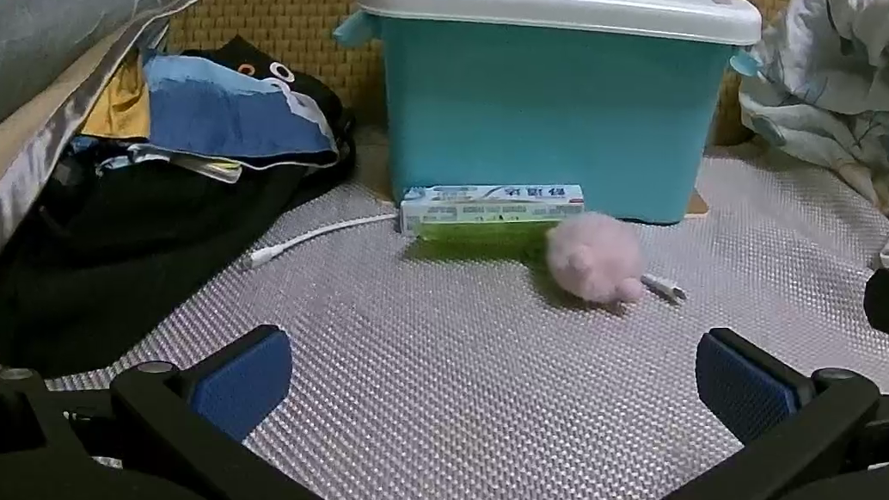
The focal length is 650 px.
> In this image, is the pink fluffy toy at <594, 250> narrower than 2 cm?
no
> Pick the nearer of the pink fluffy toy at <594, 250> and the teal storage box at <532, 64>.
The pink fluffy toy is nearer the lens.
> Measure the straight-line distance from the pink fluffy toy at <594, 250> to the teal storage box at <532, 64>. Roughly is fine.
Straight line: 13 cm.
